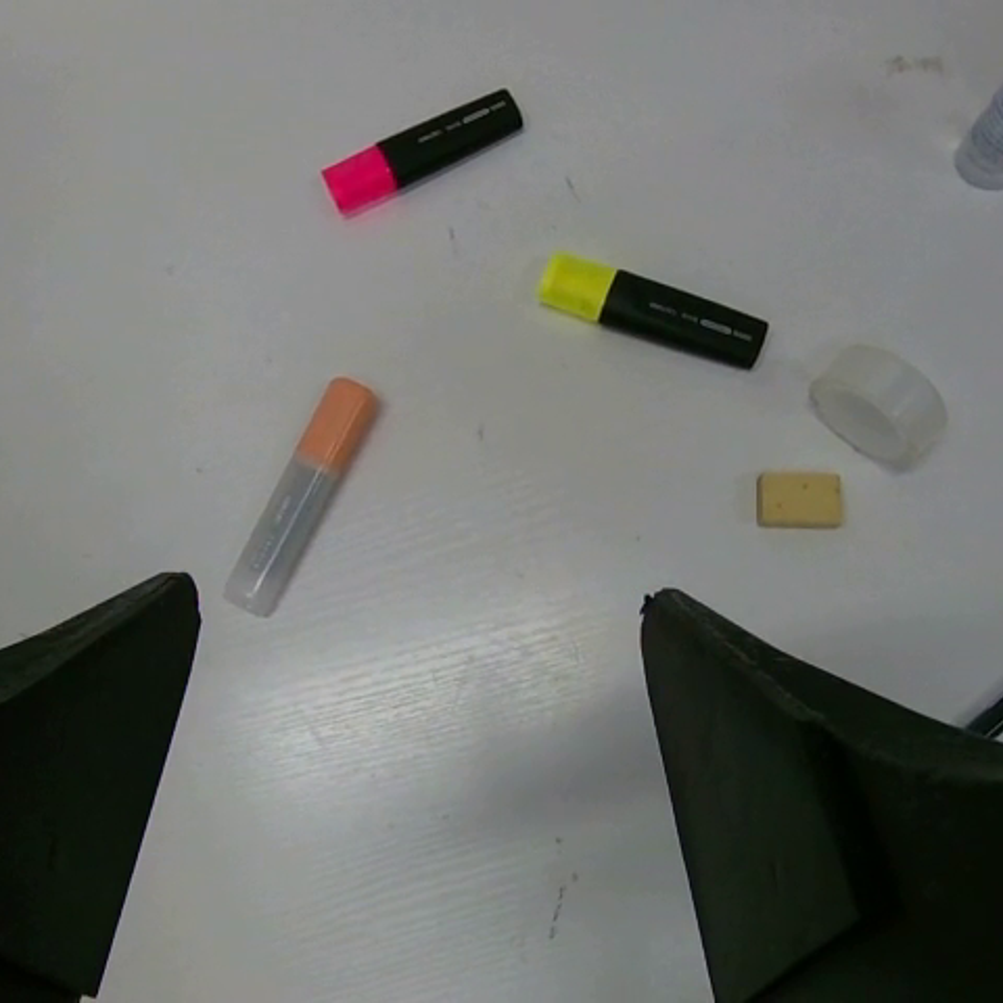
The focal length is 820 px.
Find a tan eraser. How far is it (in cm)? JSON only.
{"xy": [801, 498], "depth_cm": 34.7}
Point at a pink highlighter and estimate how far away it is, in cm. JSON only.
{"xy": [423, 151], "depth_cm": 41.2}
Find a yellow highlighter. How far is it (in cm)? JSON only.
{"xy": [652, 310], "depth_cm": 37.2}
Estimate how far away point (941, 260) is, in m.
0.371
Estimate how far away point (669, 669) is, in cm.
13.0
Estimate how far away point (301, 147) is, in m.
0.440
